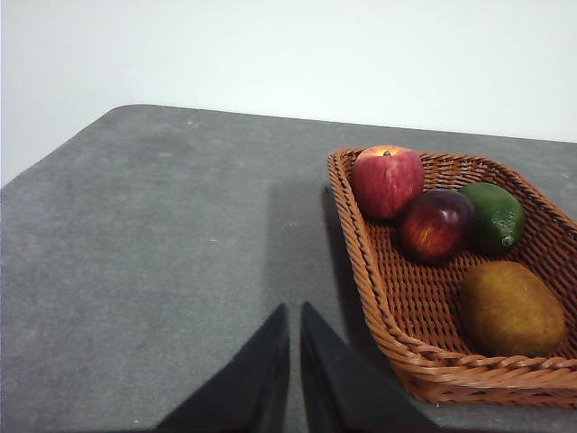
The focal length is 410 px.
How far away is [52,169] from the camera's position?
0.47 metres

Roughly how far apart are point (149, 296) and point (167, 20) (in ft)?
1.66

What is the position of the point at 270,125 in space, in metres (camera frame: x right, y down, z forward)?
(-0.041, -0.152, 0.682)

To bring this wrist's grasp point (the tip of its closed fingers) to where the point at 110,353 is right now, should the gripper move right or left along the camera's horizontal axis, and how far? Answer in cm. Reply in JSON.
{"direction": "left", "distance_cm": 11.7}

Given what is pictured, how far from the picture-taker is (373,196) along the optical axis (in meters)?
0.38

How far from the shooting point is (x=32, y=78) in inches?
26.61

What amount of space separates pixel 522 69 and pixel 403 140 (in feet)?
0.78

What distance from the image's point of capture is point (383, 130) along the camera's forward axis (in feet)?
2.37

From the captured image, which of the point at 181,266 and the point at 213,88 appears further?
the point at 213,88

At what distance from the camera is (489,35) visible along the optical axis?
0.67m

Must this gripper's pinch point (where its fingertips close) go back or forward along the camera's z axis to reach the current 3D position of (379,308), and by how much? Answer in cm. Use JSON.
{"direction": "forward", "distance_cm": 10.2}

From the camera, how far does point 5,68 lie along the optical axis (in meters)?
0.66

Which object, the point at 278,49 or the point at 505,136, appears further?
the point at 505,136

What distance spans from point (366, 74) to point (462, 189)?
0.38m

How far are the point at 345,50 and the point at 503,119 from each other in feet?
1.04

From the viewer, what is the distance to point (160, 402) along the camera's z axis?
0.23 metres

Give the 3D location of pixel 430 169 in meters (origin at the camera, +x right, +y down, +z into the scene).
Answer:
(0.148, -0.052, 0.450)

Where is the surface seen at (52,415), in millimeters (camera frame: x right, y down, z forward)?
(-130, 106, 219)

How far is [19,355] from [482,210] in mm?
360

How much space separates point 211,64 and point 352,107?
0.831 ft

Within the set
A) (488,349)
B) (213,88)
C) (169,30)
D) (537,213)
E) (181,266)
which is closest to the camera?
(488,349)

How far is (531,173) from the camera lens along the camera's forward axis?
60.3cm

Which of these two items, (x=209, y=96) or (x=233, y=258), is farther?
(x=209, y=96)

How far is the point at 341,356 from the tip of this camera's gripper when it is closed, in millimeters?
35

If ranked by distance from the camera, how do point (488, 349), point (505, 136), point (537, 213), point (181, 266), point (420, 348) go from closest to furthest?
1. point (420, 348)
2. point (488, 349)
3. point (181, 266)
4. point (537, 213)
5. point (505, 136)

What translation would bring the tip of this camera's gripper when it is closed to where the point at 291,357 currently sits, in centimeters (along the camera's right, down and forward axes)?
(-0.3, 6.2, 14.3)

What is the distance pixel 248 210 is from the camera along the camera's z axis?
430 millimetres
